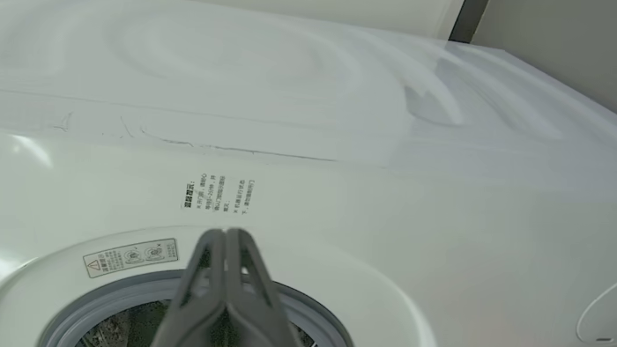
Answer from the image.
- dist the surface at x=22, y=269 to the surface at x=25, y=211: 6.0 centimeters.
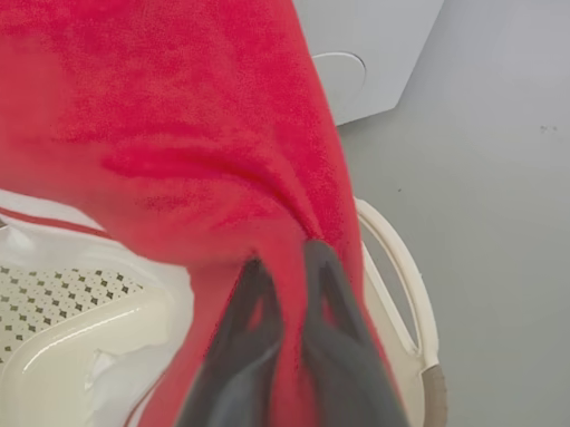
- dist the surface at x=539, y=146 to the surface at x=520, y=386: 25.7 centimeters.
